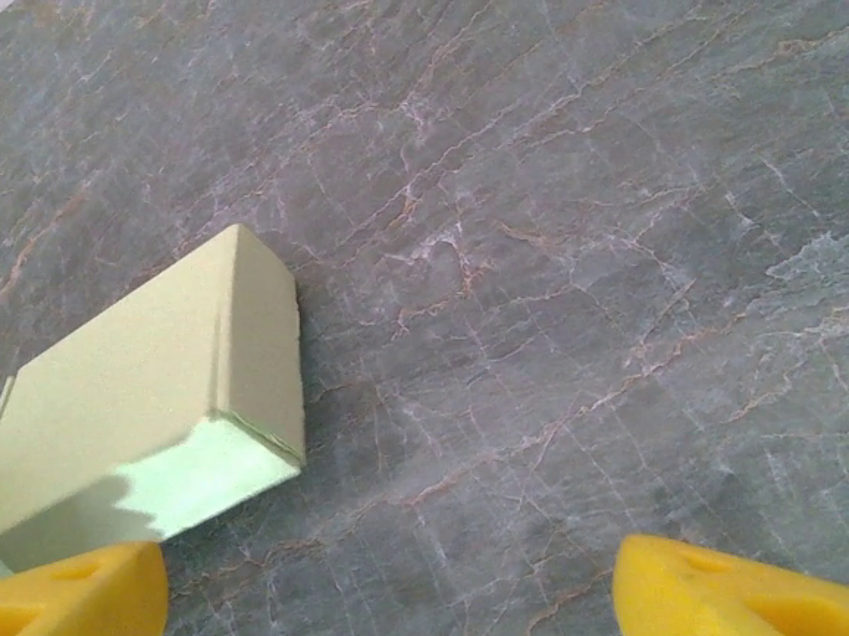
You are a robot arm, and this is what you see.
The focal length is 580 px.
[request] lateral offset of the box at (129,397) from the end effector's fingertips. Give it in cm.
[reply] 9.4 cm left.
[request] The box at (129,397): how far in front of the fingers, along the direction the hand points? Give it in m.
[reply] 0.112 m.
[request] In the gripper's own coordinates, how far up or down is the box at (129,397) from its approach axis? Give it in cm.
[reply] 3.6 cm down.
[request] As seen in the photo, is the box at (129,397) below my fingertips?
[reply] No.
